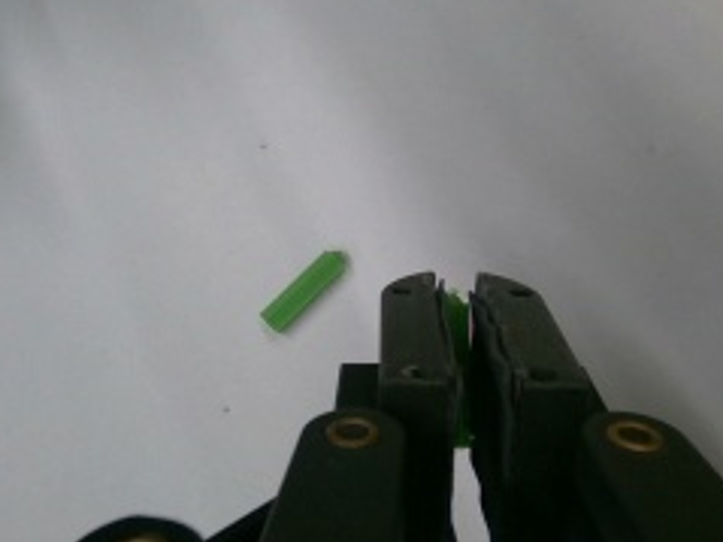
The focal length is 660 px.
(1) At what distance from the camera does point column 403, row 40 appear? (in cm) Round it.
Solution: approximately 19 centimetres
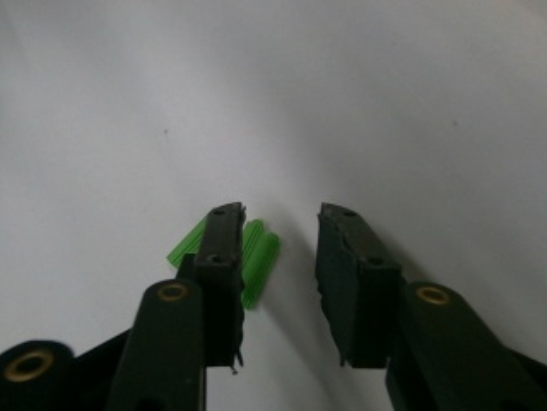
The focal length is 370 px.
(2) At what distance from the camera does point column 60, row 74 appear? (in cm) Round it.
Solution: approximately 16 centimetres
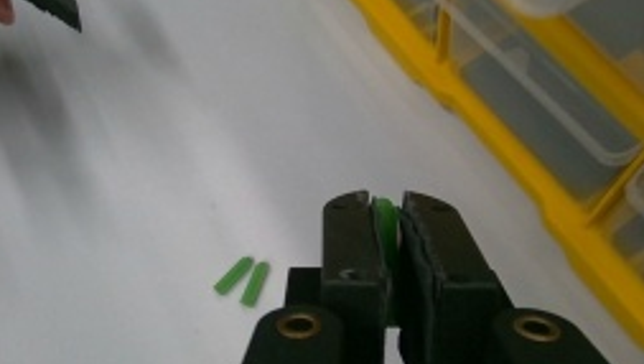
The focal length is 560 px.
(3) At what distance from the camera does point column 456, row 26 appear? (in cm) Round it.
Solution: approximately 28 centimetres
